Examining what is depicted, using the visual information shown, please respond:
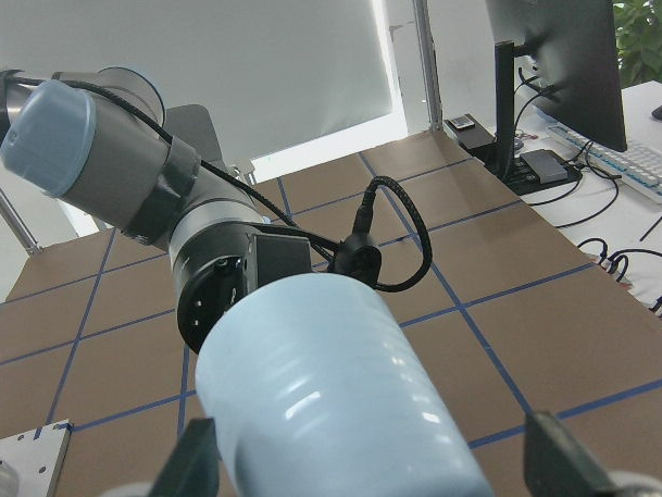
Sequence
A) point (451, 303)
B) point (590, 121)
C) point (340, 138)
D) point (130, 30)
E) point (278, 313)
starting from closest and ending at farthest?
point (278, 313) < point (451, 303) < point (590, 121) < point (130, 30) < point (340, 138)

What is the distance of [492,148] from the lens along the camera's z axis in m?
1.307

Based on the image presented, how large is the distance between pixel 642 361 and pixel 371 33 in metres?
1.524

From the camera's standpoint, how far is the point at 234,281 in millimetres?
275

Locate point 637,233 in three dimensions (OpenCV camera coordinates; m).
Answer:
(0.595, -0.030, 0.979)

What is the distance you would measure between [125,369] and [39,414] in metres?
0.154

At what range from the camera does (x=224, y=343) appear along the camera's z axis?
0.578ft

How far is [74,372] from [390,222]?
0.687m

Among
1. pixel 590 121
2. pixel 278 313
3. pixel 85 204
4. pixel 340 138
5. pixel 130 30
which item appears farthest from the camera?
pixel 340 138

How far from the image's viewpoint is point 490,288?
0.853m

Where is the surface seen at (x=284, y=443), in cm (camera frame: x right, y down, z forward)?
(-1.3, 5.4, 14.0)

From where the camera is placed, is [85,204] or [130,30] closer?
[85,204]

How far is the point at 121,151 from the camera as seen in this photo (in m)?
0.349

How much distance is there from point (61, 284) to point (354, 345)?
125.2 cm

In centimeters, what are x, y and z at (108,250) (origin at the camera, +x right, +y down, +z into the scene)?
(-57.7, 0.6, 130.8)

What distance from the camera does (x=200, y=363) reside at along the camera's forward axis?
18.5cm

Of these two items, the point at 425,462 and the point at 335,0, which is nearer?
the point at 425,462

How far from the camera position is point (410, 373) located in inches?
6.26

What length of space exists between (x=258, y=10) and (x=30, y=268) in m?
1.126

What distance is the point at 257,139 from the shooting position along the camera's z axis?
6.598 ft

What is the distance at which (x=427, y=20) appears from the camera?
1.282 meters

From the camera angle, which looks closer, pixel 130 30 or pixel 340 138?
pixel 130 30

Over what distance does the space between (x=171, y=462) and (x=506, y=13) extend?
1.304 m
